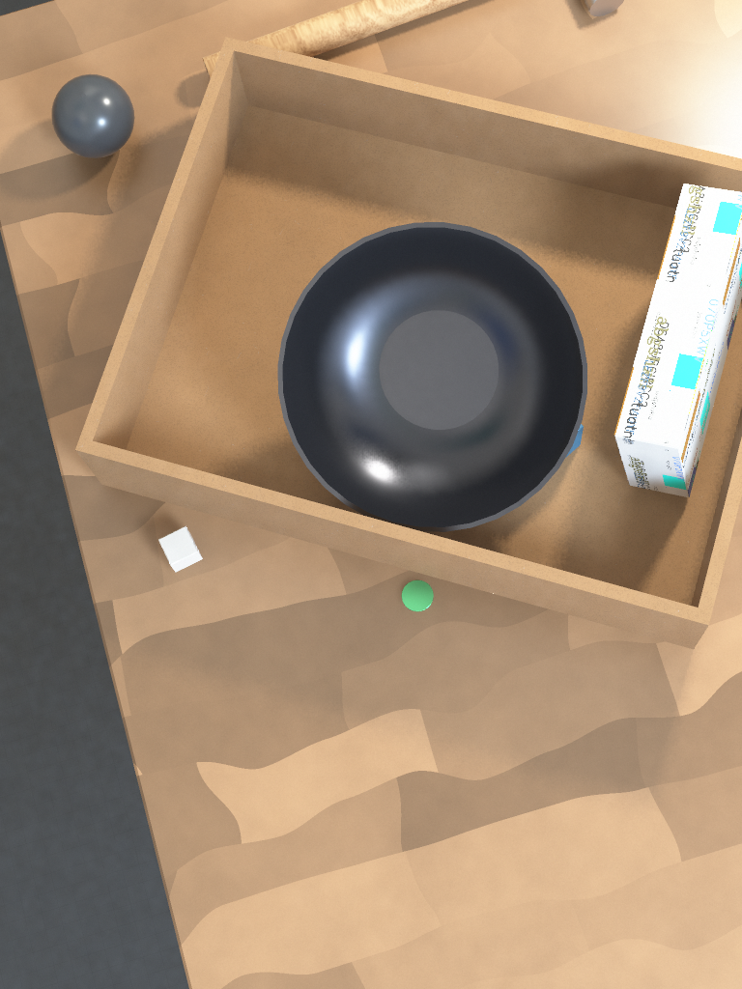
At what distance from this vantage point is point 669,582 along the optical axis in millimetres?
1059

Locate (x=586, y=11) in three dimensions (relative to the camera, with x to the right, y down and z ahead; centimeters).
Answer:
(15.3, -34.3, 118.1)

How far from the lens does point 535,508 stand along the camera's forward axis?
1078 mm

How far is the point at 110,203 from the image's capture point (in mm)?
1163

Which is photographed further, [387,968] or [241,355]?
[241,355]

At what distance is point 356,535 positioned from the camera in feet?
3.371

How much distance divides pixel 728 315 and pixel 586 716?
27.1 cm

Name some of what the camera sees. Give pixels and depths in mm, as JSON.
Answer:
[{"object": "coin", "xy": [417, 595], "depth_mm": 1068}, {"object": "box", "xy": [683, 343], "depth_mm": 1004}]

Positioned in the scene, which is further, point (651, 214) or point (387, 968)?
point (651, 214)

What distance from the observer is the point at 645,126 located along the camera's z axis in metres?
1.153

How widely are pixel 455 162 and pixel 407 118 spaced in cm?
5.1

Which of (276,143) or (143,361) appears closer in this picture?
(143,361)

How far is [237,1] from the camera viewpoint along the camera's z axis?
1202 millimetres

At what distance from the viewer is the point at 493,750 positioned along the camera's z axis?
1040 millimetres

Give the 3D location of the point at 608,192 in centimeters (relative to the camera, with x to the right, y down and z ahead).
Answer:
(16.2, -20.6, 113.8)

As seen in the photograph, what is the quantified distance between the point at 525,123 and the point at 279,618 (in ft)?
1.176

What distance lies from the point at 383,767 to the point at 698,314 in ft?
1.116

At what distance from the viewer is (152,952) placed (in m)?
1.758
